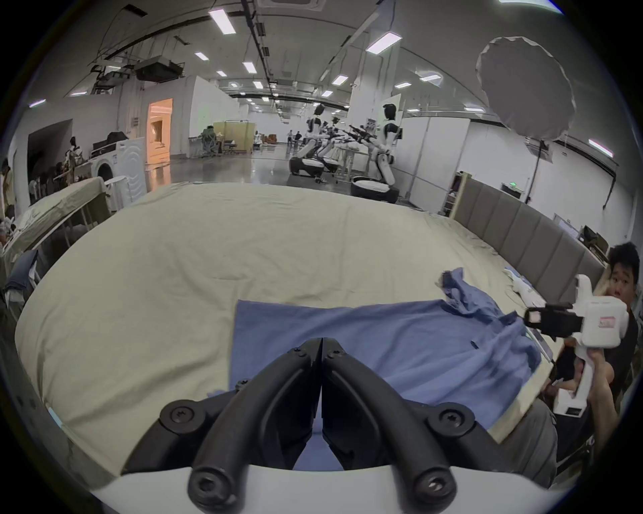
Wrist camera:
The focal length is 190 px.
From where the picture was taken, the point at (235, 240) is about 0.443 meters away.
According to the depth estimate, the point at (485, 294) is 0.400 meters from the camera.
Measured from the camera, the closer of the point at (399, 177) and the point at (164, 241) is the point at (164, 241).
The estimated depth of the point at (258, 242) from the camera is 0.454 meters.
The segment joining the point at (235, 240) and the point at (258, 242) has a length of 0.059 meters.
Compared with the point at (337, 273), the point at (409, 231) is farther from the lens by 0.328 meters.
